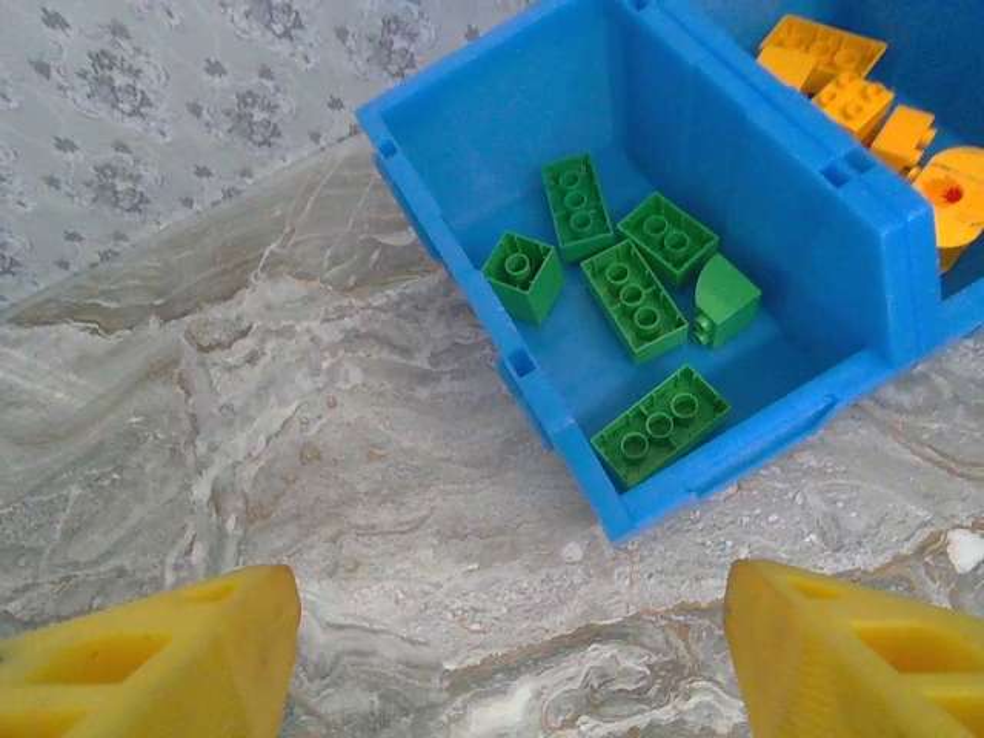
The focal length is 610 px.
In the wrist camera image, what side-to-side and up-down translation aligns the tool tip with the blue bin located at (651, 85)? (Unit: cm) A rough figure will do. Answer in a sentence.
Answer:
For the TCP to aim directly at the blue bin, the required in-plane correction is 8 cm to the right and 7 cm up.
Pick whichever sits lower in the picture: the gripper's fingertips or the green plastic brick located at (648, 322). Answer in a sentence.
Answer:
In the picture, the gripper's fingertips appear lower than the green plastic brick located at (648, 322).
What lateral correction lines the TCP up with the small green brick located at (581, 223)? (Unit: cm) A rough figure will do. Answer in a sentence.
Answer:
I need to move sideways to line up with the small green brick located at (581, 223), and the move is 4 cm to the right.
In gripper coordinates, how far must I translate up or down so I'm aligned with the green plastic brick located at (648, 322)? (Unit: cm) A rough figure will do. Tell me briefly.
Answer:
The gripper should go 5 cm down.
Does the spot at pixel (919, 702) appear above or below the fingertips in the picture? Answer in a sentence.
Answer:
In the picture, the spot at pixel (919, 702) is below the fingertips.
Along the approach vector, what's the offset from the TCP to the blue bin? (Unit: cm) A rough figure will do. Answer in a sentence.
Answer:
The axial distance from the jaws to the blue bin is 28 cm.
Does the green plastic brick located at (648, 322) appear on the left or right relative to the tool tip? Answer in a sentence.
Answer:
The side of the gripper that the green plastic brick located at (648, 322) is on is the right.
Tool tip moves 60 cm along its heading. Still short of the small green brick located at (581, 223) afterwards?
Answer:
no
